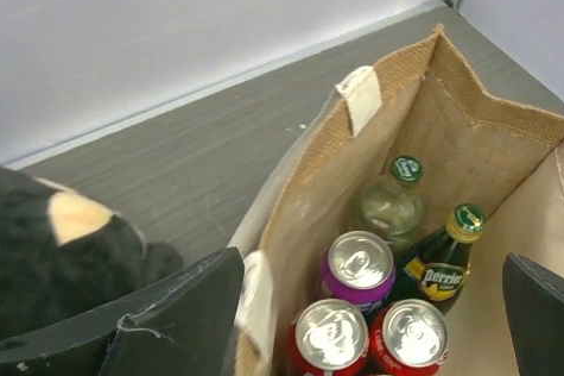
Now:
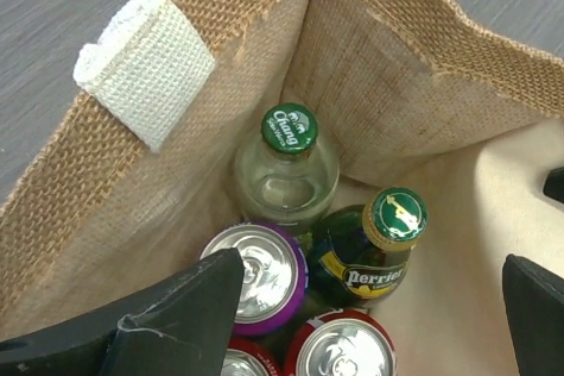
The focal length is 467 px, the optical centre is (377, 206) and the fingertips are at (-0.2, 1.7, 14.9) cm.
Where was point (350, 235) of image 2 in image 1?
[431, 241]
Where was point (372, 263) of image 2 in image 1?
[443, 262]
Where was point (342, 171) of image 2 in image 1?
[423, 211]
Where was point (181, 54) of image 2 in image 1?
[373, 94]
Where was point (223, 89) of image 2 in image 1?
[379, 122]
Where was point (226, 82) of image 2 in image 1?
[381, 118]
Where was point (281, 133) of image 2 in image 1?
[402, 170]
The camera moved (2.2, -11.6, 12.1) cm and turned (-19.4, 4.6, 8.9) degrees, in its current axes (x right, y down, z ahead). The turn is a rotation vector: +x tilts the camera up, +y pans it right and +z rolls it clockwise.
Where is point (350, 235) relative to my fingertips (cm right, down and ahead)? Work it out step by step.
Same point in image 1: (431, 241)
Lens distortion: small
Corrected for the turn = (431, 241) rotated by (19.4, -4.6, -8.9) degrees = (387, 74)
Disparity in y = 74 - 235 = -161 px
Pixels from centre = 74 - 206 = -132 px
Depth = (focal length × move down - pixels from centre × move ahead) / disparity = (467 × (-11.6) - (-132) × 12.1) / (-161) = (-5417.2 - (-1597.2)) / (-161) = -3820 / (-161) = 23.7 cm
Right of the camera = (x - centre x) × depth / focal length = (350 - 377) × 23.7 / 467 = -1.4 cm
Down from the camera = (y - centre y) × depth / focal length = (235 - 206) × 23.7 / 467 = 1.5 cm
Offset = (right, down, depth) - fingertips = (-1.4, 1.5, 23.7) - (-0.2, 1.7, 14.9) = (-1.2, -0.2, 8.8) cm
Between the fingers? no
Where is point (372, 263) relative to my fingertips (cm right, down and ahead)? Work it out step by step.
Same point in image 1: (443, 262)
Lens distortion: small
Corrected for the turn = (443, 262) rotated by (19.4, -4.6, -8.9) degrees = (401, 94)
Disparity in y = 94 - 263 = -169 px
Pixels from centre = 94 - 206 = -112 px
Depth = (focal length × move down - pixels from centre × move ahead) / disparity = (467 × (-11.6) - (-112) × 12.1) / (-169) = (-5417.2 - (-1355.2)) / (-169) = -4062 / (-169) = 24.0 cm
Right of the camera = (x - centre x) × depth / focal length = (372 - 377) × 24.0 / 467 = -0.3 cm
Down from the camera = (y - centre y) × depth / focal length = (263 - 206) × 24.0 / 467 = 2.9 cm
Offset = (right, down, depth) - fingertips = (-0.3, 2.9, 24.0) - (-0.2, 1.7, 14.9) = (-0.1, 1.2, 9.1) cm
Between the fingers? no
